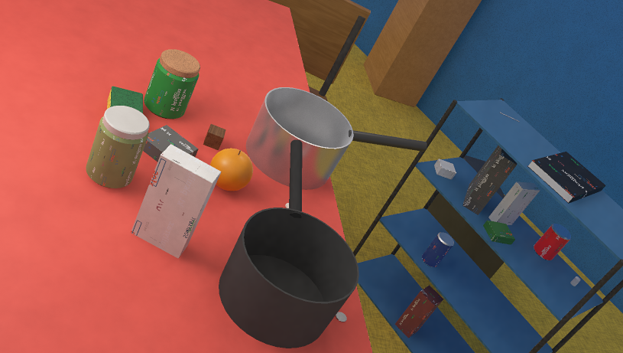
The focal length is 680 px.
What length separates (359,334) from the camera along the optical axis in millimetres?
1153

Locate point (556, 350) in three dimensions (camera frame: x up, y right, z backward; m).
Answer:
(-0.607, 0.856, -2.376)

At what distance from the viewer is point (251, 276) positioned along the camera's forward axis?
39.57 inches

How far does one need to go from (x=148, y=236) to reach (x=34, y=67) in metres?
0.476

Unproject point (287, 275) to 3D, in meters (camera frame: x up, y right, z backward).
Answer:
(-0.171, -0.042, -1.180)

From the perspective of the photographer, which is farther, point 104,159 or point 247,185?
point 247,185

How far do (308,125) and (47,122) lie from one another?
554 mm

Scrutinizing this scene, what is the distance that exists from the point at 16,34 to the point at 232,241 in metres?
0.641

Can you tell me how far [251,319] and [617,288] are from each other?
62.75 inches

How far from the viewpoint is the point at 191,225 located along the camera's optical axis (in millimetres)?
1065

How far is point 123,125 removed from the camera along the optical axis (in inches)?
43.39

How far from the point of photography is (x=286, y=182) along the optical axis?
1380 millimetres

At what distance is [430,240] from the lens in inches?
101.68

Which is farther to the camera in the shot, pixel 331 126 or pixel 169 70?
pixel 331 126

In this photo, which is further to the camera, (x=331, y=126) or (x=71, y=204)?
(x=331, y=126)

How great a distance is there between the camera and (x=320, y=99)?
1.482m

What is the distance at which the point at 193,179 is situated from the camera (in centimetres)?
102.0
